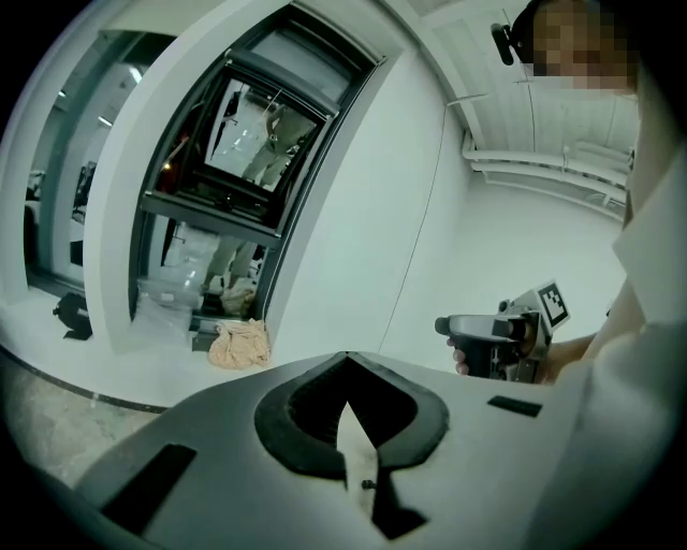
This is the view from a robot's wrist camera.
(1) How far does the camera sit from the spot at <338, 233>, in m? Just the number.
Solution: 0.729
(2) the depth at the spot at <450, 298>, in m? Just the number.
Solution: 1.489
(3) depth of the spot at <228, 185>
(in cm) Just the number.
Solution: 102.5
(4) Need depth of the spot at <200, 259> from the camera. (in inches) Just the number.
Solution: 33.7
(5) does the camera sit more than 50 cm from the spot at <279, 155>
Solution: Yep.
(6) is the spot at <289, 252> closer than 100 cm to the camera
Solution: Yep.
